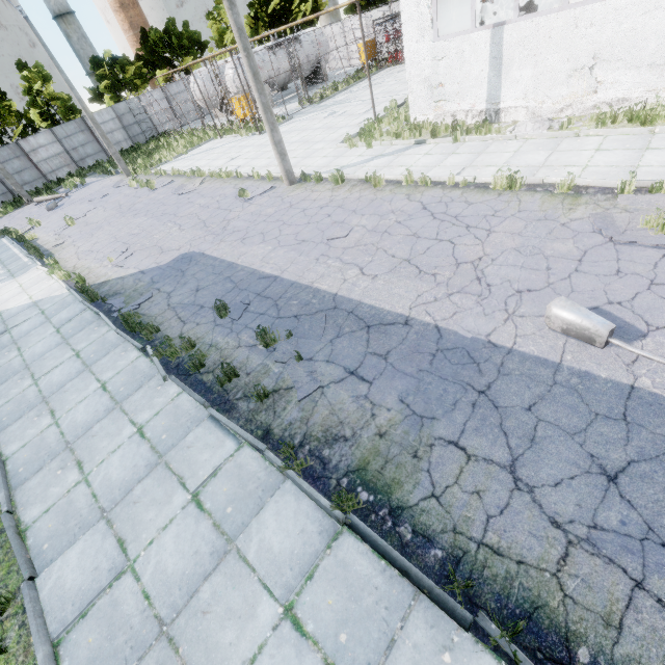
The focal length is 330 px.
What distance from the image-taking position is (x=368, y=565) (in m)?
3.60

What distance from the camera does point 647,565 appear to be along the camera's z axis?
9.98 feet

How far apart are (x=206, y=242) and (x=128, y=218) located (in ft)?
24.9

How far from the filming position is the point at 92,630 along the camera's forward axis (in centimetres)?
384

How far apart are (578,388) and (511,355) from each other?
0.91m

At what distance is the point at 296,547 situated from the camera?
3873 mm

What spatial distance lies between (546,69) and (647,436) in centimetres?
1202

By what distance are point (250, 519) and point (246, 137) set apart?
24589 mm

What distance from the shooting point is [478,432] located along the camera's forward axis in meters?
4.30

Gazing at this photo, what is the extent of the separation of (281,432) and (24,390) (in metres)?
6.93

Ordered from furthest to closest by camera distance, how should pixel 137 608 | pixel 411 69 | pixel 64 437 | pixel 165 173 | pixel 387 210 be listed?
pixel 165 173, pixel 411 69, pixel 387 210, pixel 64 437, pixel 137 608

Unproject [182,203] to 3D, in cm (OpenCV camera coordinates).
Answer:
(-695, -599, 1539)

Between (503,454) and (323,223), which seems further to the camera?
(323,223)

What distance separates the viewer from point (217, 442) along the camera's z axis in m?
5.25

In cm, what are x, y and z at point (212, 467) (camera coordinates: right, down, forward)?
(-178, 199, 493)

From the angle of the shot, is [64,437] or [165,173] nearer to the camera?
[64,437]

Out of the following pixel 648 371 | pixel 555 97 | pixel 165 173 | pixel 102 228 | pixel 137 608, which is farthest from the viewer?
pixel 165 173

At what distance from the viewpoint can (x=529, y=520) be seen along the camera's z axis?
3514mm

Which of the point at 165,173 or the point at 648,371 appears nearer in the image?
the point at 648,371

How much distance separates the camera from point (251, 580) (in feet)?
12.4

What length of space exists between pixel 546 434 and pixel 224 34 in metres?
52.8

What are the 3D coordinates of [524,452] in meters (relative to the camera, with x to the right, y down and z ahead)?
(2.30, 1.44, 4.00)

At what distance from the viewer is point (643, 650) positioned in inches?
106
